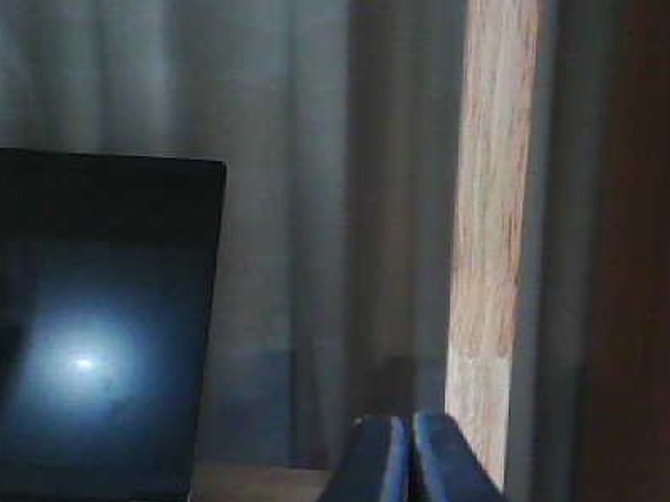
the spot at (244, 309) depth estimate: 65.3 centimeters
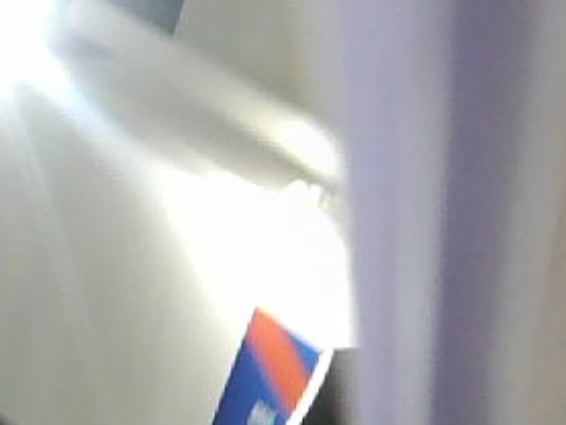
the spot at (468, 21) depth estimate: 14.4 centimeters
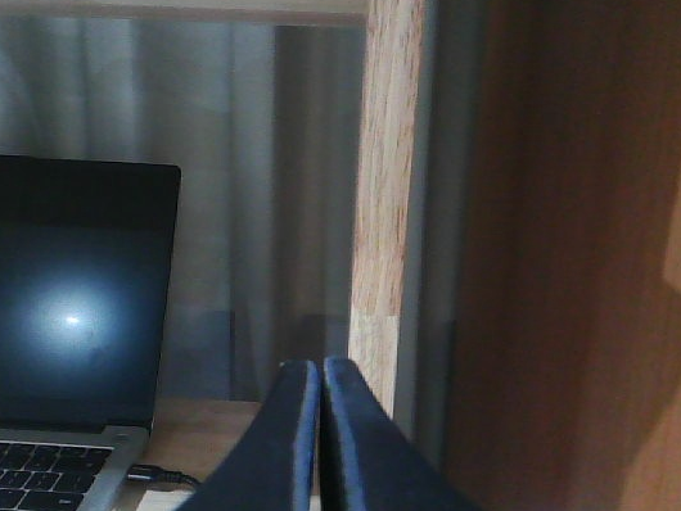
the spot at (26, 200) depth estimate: 54.3 centimeters
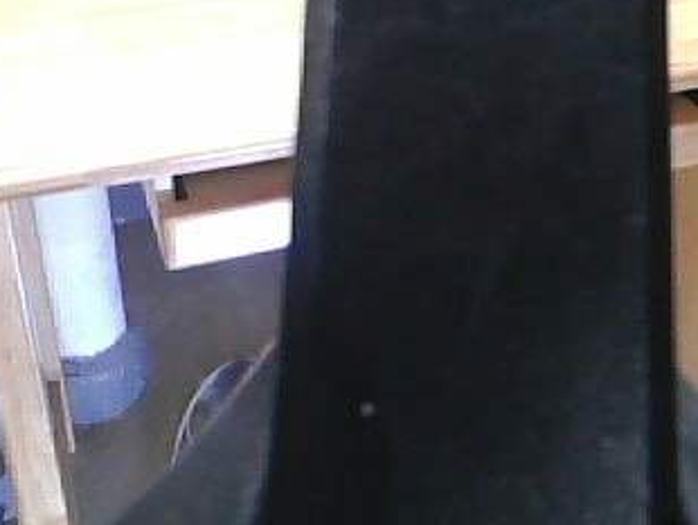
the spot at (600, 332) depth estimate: 9.5 centimeters
